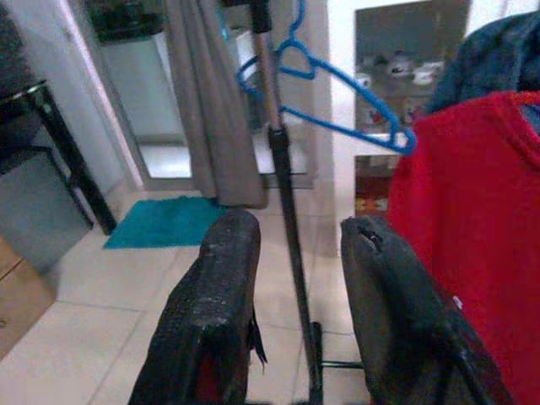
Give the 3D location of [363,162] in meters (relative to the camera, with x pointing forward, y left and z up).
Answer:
(1.032, -0.269, 0.122)

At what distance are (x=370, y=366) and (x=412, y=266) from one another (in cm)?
2.4

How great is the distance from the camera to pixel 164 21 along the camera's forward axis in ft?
3.664

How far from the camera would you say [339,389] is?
2.928 ft

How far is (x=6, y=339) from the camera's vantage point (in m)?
1.112

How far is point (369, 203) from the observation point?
48.50 inches

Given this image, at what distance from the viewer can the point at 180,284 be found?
7.0cm

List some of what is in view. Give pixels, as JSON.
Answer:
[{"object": "empty blue hanger", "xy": [337, 123]}]

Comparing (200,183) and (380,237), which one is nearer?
(380,237)

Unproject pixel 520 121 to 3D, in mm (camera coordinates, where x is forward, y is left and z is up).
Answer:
(263, -190, 63)

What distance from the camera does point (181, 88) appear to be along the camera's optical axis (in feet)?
3.939

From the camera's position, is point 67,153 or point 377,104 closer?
point 377,104

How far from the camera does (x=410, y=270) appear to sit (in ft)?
0.222

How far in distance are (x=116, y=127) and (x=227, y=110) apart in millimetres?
666

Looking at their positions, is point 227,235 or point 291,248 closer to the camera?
point 227,235

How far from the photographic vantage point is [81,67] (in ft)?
4.721

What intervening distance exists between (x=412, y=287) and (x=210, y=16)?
3.950ft

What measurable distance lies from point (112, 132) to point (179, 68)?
0.616 meters
